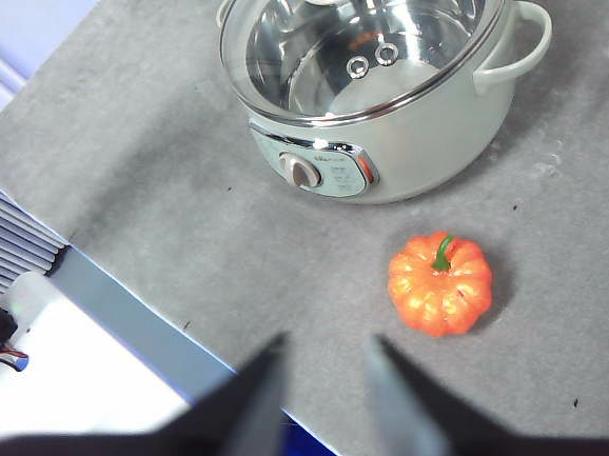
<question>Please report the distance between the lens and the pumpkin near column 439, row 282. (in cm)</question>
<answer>The pumpkin near column 439, row 282 sits about 35.3 cm away.</answer>
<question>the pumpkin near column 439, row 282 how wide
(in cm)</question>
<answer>7.6 cm or so.</answer>
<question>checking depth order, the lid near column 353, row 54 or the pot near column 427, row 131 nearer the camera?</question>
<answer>That would be the pot.</answer>
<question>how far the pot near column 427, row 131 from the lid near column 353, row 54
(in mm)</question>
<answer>Close to 205 mm.</answer>
